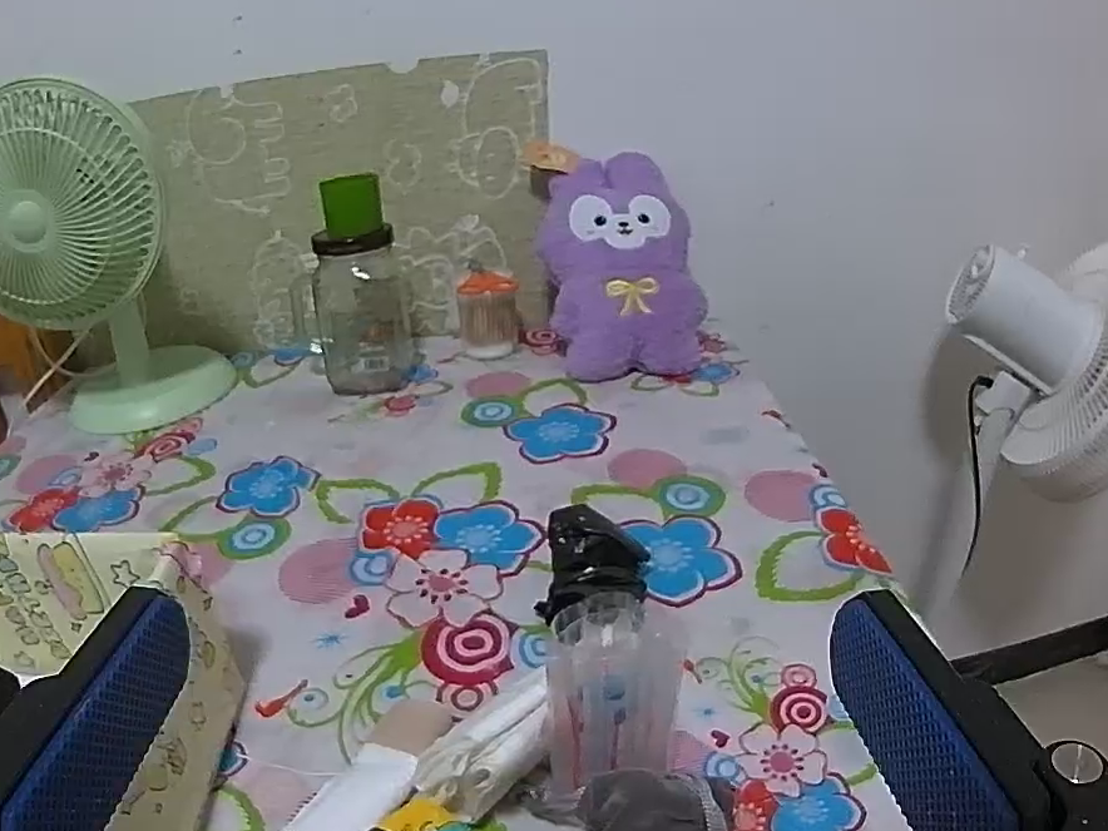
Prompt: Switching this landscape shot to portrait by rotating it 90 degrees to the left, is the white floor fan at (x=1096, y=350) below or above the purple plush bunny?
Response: above

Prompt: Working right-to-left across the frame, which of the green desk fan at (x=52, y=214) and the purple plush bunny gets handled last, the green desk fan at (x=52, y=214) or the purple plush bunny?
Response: the green desk fan

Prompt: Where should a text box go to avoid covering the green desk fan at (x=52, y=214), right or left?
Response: right

